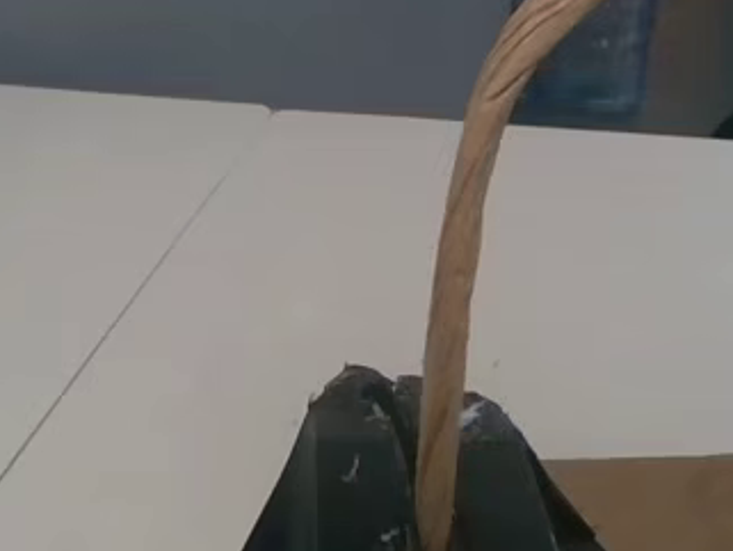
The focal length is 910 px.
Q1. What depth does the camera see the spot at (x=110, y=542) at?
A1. 342 mm

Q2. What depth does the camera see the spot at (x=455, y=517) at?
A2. 67 mm

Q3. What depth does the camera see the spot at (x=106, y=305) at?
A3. 472 mm

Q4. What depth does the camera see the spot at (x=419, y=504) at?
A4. 69 mm

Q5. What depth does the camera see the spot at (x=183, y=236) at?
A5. 525 mm

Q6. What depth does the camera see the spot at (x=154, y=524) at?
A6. 349 mm

